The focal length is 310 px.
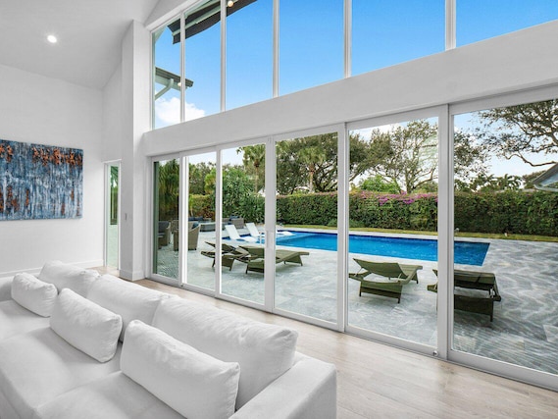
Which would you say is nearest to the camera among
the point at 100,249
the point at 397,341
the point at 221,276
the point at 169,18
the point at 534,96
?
the point at 534,96

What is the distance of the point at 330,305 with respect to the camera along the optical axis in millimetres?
3377

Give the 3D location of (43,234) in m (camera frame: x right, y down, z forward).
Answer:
(-4.21, 0.44, 5.40)

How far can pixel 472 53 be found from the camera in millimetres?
2548

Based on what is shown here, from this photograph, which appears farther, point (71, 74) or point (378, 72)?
point (71, 74)

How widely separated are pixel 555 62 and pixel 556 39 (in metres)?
0.15

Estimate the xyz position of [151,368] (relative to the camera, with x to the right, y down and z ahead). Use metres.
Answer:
(-0.60, 0.75, 1.44)

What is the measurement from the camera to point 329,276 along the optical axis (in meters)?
3.39

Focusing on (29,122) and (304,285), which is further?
(29,122)

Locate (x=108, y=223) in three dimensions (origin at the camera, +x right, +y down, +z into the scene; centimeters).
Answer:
(-353, 28, 629)

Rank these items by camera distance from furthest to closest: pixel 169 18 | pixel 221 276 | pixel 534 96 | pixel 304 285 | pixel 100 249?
pixel 100 249
pixel 169 18
pixel 221 276
pixel 304 285
pixel 534 96

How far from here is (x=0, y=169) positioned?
16.0ft

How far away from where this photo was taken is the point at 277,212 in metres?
3.81

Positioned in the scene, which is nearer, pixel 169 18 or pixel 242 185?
pixel 242 185

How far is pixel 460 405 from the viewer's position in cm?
210

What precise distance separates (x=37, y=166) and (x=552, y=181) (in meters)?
6.92

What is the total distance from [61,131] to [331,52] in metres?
5.16

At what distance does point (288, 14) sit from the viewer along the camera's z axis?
149 inches

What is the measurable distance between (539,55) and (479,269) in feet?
5.32

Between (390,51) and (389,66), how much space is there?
0.21 meters

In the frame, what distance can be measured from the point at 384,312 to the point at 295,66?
9.50 feet

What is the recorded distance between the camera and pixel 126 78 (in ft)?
17.6

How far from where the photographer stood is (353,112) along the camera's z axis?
313 cm
